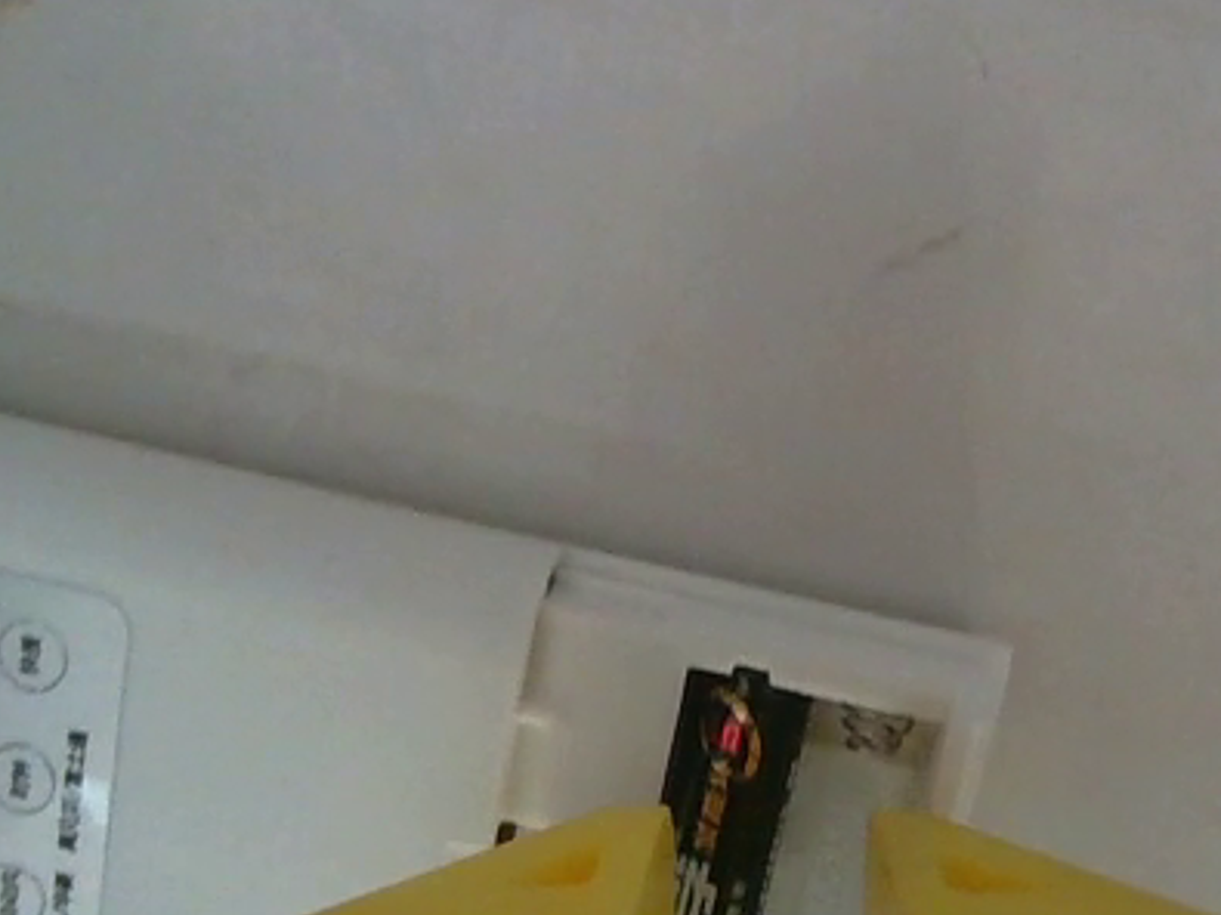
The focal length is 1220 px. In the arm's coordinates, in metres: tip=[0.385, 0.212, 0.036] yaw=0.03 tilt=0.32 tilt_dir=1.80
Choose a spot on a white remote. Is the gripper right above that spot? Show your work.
White remote: at (301, 650)
Spot straight below the gripper: (774, 840)
Error right in the picture ~ -0.039 m
Error up in the picture ~ 0.015 m
Picture right, in the arm's axes = (cos(yaw), sin(yaw)) = (cos(0.03), sin(0.03)) = (1.000, 0.030)
Picture up, in the arm's axes = (-sin(yaw), cos(yaw)) = (-0.030, 1.000)
Move = error right * picture right + error up * picture up = -0.039 * (1.000, 0.030) + 0.015 * (-0.030, 1.000) = (-0.039, 0.014) m
New position = tip + move = (0.385, 0.212) + (-0.039, 0.014) = (0.346, 0.226) m
Length of the move = sqrt((-0.039)**2 + 0.014**2) = 0.041 m
Lined up (within 0.02 m)? 0.041 >= 0.02, so no
